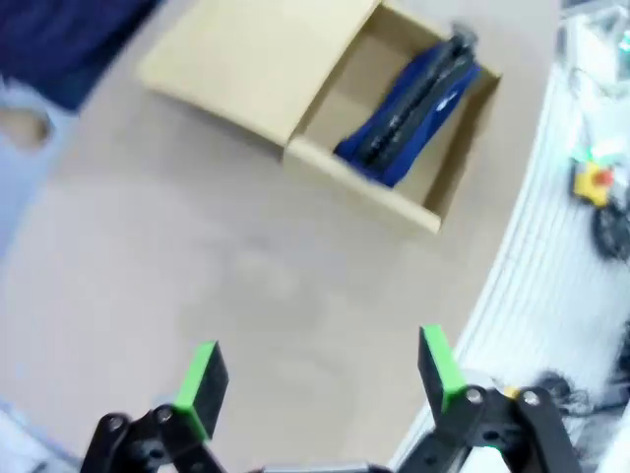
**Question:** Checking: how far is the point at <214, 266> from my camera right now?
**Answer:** 0.404 metres.

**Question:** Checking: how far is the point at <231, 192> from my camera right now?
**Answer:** 0.413 metres.

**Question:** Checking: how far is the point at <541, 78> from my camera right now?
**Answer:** 0.497 metres.

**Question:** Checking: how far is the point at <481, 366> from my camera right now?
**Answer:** 0.595 metres.

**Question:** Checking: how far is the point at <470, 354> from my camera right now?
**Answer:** 0.591 metres.

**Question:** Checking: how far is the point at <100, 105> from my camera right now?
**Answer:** 0.393 metres.

